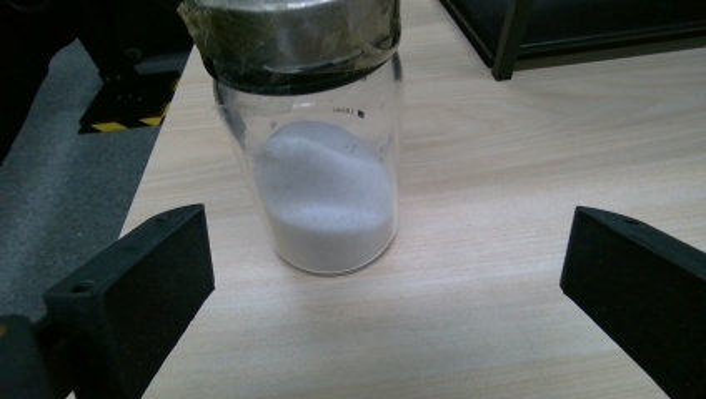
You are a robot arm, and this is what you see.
Input: What is the true 3D distance from pixel [210, 381] to pixel [312, 381] (cm)? Leave out the unit.
Output: 4.7
Input: Estimate the distance that separates the white-powder jar at pixel [322, 167] and pixel [558, 54]. Answer in cm. Leave out the unit.
Output: 29.6
Input: Let me know the depth of pixel [273, 280]. Answer in cm. Leave out the unit.
Output: 19.6
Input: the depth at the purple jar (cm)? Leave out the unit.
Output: no purple jar in view
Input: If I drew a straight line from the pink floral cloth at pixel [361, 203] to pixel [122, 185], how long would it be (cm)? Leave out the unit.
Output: not in this picture
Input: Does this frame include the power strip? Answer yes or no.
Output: no
